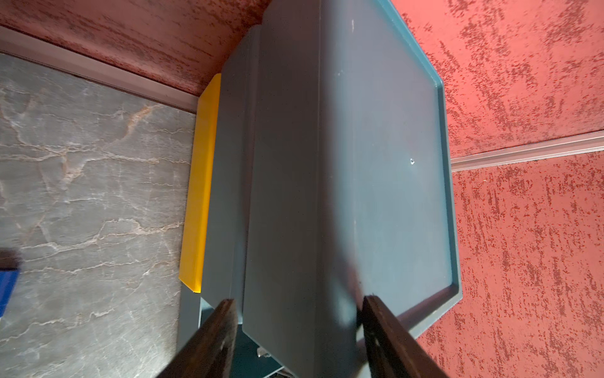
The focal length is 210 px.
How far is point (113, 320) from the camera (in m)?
0.201
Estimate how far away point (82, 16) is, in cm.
18.2
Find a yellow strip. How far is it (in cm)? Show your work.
Location: (202, 159)
Edges: (189, 288), (210, 82)
Size in pixels = sqrt((210 - 189)**2 + (288 - 82)**2) = 207 px
True size ~ 19.8 cm
Depth = focal length * true size / size in pixels = 210 * 19.8 / 207 = 20.1 cm
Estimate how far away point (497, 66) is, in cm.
24.2
